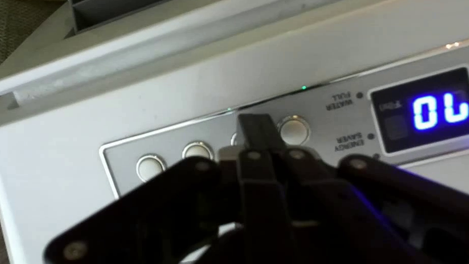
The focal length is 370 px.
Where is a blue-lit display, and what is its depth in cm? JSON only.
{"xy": [426, 111], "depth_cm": 16.9}
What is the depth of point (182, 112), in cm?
18.9
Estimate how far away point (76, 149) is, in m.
0.203
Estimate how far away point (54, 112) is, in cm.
20.2
